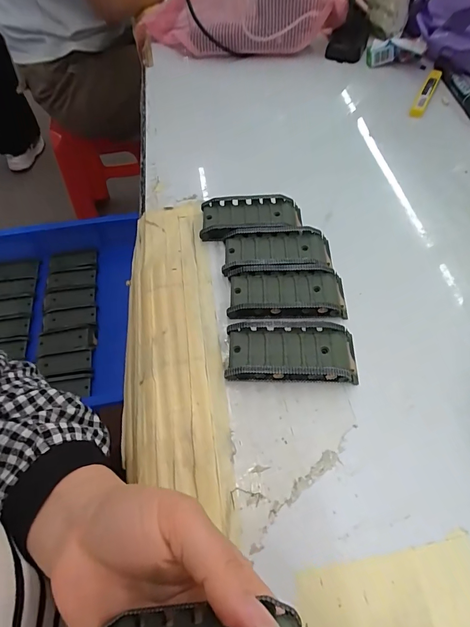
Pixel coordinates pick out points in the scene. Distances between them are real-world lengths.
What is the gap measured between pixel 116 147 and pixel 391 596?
1.02 metres

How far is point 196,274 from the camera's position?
1.085ft

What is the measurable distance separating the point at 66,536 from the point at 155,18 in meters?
0.69

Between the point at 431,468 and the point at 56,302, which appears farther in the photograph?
the point at 56,302

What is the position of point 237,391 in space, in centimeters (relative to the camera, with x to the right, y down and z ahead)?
(0.2, 5.8, 27.3)

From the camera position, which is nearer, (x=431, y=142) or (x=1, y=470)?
(x=1, y=470)

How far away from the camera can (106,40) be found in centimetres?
78.5

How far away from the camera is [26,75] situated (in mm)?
806

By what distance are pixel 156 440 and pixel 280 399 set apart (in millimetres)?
93

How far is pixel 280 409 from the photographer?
0.26m

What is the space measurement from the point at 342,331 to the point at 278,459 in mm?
107

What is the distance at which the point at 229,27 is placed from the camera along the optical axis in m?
0.52

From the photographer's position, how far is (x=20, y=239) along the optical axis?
681 mm

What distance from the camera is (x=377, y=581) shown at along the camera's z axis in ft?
0.69

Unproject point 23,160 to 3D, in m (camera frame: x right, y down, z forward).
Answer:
(-0.877, -0.632, 1.505)

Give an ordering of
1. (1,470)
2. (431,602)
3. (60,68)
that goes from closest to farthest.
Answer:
(431,602) → (1,470) → (60,68)

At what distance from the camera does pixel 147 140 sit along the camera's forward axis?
47.6 cm

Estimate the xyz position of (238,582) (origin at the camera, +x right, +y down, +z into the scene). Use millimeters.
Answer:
(1, 106, 144)

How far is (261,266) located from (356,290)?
94 mm

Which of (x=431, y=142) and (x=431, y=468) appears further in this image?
(x=431, y=142)

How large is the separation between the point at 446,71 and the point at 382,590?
58.5 cm

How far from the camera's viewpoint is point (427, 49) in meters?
0.51

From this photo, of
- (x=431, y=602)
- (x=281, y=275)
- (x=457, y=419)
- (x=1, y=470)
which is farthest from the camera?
(x=281, y=275)
